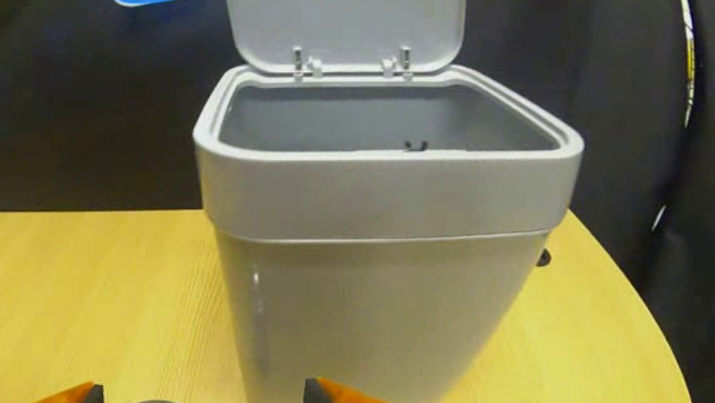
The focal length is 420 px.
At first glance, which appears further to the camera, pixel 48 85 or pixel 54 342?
pixel 48 85

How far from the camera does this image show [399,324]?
244 millimetres

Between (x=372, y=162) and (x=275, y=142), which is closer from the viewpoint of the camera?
(x=372, y=162)

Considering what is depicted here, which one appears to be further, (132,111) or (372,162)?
(132,111)

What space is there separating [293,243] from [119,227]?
0.47 m

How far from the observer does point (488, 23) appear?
0.51 m

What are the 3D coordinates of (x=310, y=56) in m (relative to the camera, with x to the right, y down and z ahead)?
(-0.031, -0.134, 0.320)

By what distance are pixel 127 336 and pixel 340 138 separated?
0.32m

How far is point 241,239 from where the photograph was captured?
19.2cm

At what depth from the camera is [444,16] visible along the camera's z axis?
310 mm

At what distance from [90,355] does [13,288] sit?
191mm

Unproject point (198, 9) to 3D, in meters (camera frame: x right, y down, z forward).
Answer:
(-0.165, -0.258, 0.410)

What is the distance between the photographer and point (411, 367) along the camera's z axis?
0.28m

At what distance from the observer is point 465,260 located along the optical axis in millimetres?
218

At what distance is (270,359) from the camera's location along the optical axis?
0.25 m

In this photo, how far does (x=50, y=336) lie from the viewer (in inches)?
13.52

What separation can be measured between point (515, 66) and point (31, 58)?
2.210 ft

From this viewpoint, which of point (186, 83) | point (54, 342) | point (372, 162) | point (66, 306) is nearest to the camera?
point (372, 162)

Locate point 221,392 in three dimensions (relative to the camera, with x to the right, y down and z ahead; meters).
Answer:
(-0.114, 0.204, 0.335)

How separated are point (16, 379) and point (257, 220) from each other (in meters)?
0.37

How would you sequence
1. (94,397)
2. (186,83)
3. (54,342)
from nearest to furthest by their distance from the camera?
1. (94,397)
2. (54,342)
3. (186,83)

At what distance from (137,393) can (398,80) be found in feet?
1.30

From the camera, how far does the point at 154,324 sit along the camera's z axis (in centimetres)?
39.2
